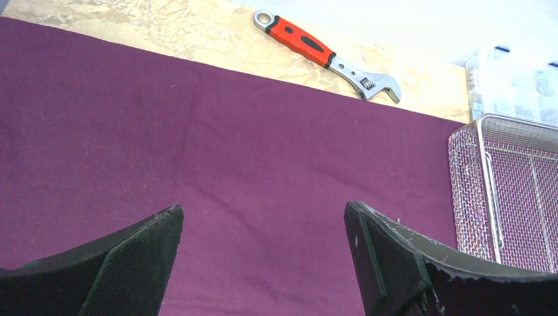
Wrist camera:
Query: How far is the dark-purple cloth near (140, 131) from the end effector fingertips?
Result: 260 millimeters
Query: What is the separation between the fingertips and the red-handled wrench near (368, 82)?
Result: 343 millimeters
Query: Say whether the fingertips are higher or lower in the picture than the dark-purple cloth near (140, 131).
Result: lower
